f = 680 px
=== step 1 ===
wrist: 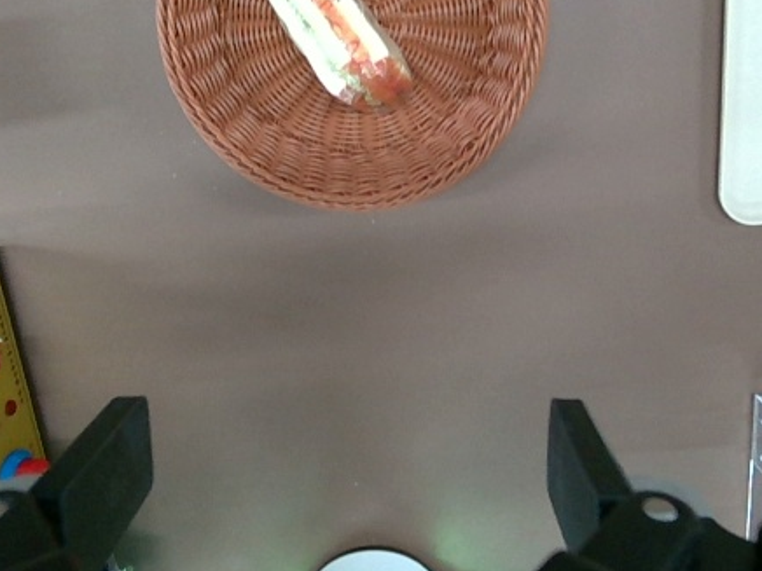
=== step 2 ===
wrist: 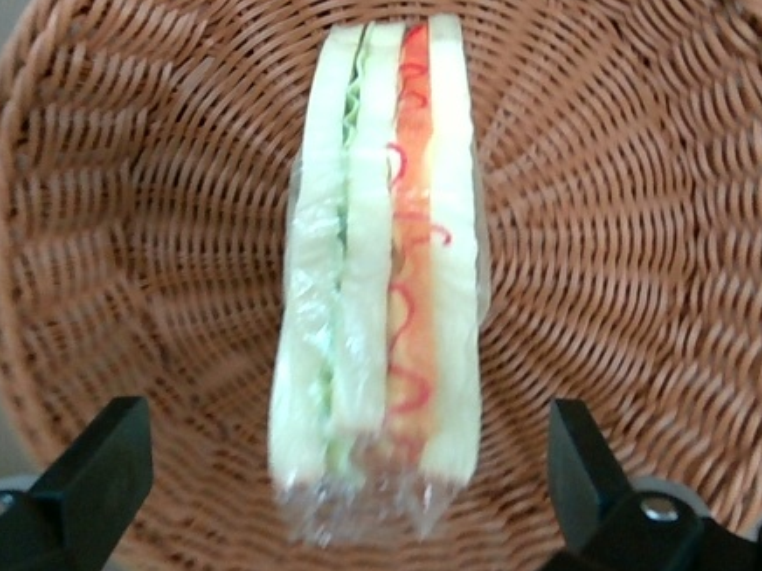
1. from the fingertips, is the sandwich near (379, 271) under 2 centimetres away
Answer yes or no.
No.
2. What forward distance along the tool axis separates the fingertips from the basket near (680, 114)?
Looks like 10.5 centimetres.
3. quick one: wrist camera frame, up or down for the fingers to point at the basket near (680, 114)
In the picture, up.
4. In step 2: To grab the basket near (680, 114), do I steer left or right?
Right!
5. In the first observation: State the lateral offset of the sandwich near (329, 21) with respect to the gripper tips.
About 3.8 centimetres left.
